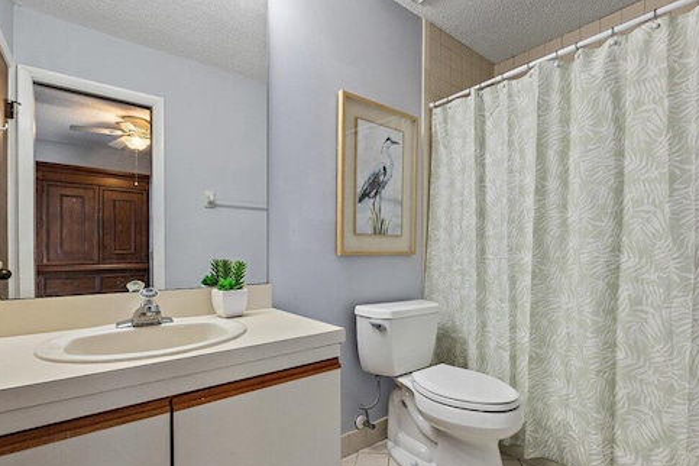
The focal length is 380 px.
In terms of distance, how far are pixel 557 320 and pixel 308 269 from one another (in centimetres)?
112

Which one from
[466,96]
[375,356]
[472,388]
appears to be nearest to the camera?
[472,388]

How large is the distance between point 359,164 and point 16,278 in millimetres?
1322

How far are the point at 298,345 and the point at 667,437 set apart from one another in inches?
52.4

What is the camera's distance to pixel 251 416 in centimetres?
94

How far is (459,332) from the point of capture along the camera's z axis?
6.39ft

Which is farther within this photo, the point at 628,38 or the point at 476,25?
the point at 476,25

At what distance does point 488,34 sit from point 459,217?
1.13 metres

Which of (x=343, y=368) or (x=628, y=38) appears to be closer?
(x=628, y=38)

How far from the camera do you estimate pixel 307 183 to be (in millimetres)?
1740

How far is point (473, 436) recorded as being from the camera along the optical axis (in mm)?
1320

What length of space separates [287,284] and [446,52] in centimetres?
168

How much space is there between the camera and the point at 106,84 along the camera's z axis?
1291mm

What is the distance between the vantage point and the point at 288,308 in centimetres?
165

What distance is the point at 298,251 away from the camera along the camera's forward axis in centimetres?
170

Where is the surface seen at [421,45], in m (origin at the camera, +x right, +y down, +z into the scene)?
(0.42, -1.04, 2.19)

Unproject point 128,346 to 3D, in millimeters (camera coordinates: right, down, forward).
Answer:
(-636, 336, 1131)

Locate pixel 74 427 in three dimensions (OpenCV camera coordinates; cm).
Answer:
(-52, 38, 75)

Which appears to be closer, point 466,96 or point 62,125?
point 62,125

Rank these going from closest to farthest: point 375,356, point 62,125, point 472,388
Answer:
point 62,125 → point 472,388 → point 375,356

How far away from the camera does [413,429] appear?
1714 millimetres

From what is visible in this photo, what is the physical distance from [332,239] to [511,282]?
0.88 meters

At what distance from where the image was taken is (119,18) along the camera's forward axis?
1325 mm
